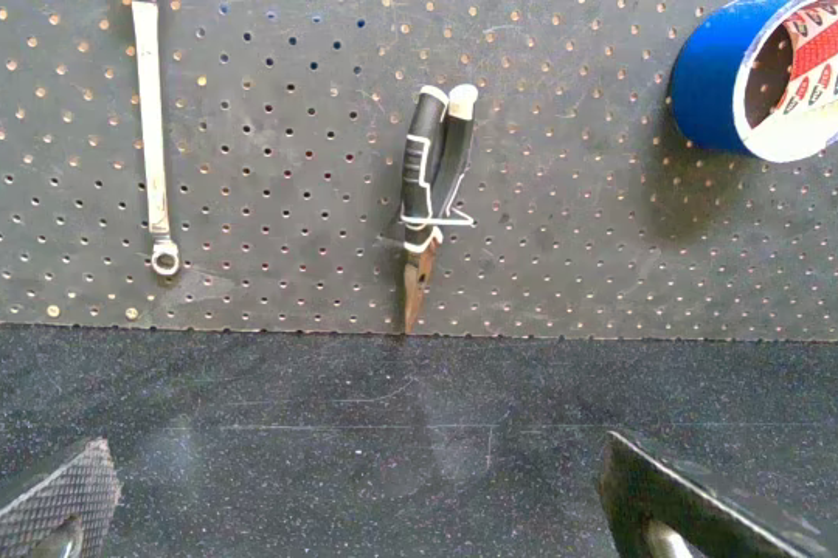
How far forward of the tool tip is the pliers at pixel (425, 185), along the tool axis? 226mm
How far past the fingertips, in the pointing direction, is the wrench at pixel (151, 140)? 226mm
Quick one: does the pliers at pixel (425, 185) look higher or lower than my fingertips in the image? Higher
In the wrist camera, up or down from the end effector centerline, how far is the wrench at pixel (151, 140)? 16mm up
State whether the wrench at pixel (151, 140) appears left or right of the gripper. Left
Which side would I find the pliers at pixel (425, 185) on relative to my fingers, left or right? Right
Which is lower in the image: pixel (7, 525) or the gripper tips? Pixel (7, 525)
